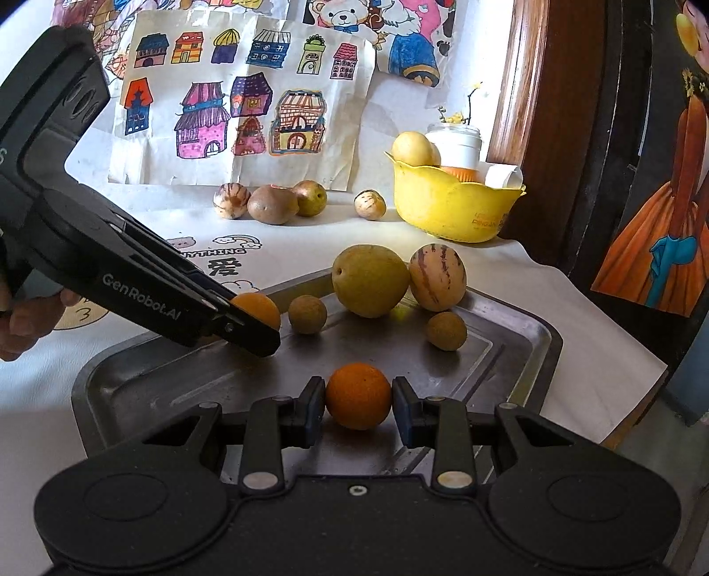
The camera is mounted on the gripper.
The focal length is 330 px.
**Question:** Depth check: which is nearer the camera, pixel (559, 274) or pixel (178, 238)?
**Answer:** Pixel (178, 238)

**Question:** Am I right that pixel (590, 365) is closer to the camera than pixel (617, 416), or not?
**Answer:** No

**Question:** Please tell me the depth of pixel (328, 278) as seen from the camera.
**Answer:** 28.7 cm

**Question:** Pixel (240, 46): more than 20 cm from the lens or not?
**Answer:** Yes

